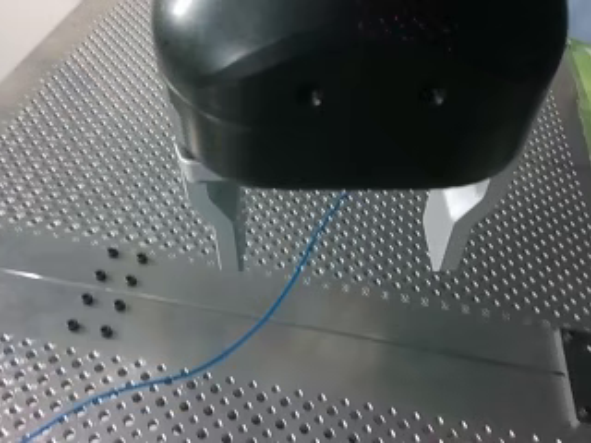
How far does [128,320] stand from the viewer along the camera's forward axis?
510 millimetres

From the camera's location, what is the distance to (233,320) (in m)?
0.520

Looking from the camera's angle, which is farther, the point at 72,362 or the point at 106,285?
the point at 106,285

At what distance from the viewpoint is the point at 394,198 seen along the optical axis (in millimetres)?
663

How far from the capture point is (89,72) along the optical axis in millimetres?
792

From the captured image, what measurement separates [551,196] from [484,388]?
0.992 feet

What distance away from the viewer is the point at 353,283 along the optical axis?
566 millimetres

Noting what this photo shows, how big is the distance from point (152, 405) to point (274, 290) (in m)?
0.158

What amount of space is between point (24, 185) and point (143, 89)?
0.228 m

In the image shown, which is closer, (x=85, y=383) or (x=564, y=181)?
(x=85, y=383)

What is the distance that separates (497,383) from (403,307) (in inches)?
4.25

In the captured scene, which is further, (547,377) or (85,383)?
(547,377)

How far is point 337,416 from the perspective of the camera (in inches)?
18.20

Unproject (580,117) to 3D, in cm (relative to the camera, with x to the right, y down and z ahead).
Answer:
(41.4, -15.1, 82.5)

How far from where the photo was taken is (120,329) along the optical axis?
1.650ft

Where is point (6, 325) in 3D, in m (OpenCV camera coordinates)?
(-0.255, 0.092, 0.494)

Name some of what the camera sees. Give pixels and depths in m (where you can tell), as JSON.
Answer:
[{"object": "perforated table", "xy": [82, 157], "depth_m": 0.665}, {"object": "blue cable", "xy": [268, 314]}]

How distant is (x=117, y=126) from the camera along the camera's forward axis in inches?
28.08
